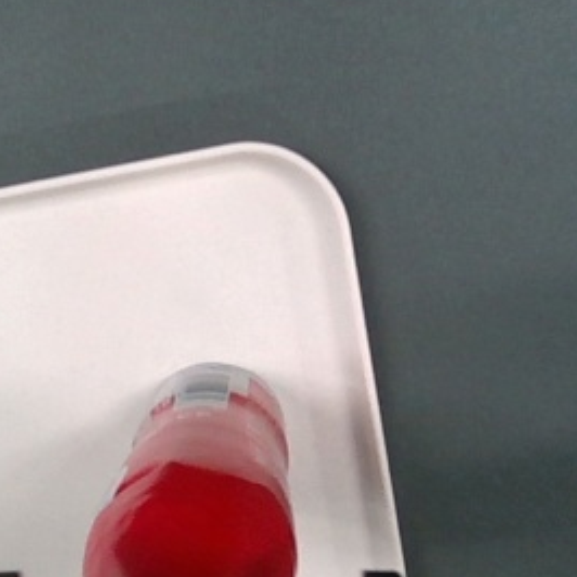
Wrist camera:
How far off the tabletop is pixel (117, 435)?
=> 0.0 centimeters
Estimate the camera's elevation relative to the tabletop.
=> 29.6 centimeters
